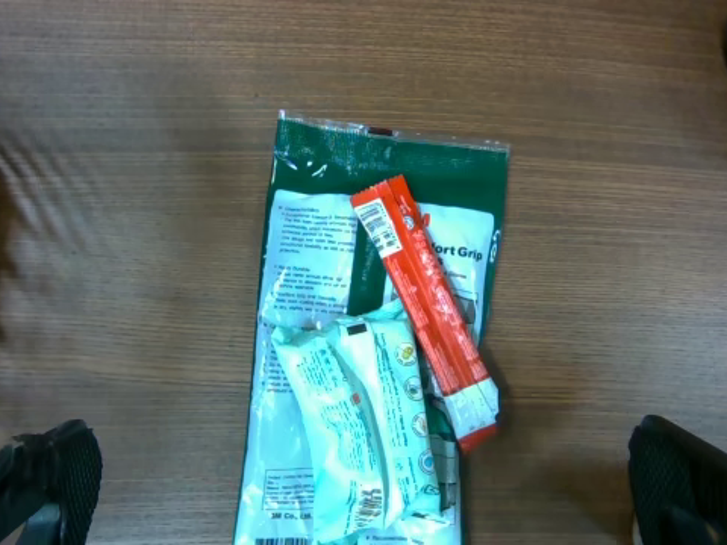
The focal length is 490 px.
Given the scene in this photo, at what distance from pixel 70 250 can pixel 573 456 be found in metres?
0.33

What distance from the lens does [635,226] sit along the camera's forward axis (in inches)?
12.07

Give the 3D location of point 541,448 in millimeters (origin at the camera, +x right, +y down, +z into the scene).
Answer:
(110, 109, 298)

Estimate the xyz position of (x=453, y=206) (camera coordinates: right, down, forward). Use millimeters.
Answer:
(53, -39, 289)

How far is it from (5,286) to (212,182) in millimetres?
135

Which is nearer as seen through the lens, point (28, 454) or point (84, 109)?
point (28, 454)

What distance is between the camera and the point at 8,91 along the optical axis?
29.5 cm

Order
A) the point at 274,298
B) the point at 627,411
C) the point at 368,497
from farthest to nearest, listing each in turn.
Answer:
1. the point at 627,411
2. the point at 274,298
3. the point at 368,497

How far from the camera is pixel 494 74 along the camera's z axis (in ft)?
1.00

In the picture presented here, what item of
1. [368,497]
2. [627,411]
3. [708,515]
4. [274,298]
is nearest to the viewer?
[708,515]

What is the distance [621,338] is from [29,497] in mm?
311

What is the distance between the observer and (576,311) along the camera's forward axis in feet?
0.99

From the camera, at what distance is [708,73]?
313 millimetres

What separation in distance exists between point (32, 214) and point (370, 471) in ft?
0.80

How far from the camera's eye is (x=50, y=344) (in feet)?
0.95

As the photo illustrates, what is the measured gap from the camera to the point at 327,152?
28.9cm

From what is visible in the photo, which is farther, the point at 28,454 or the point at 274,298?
the point at 274,298

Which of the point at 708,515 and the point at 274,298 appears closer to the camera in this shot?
the point at 708,515

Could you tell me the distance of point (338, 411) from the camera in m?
0.25

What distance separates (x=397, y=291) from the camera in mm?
271

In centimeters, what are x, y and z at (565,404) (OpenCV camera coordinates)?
(12.5, 8.2, 30.0)

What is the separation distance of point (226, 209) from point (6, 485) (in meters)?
0.23

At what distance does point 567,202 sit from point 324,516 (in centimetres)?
23.1
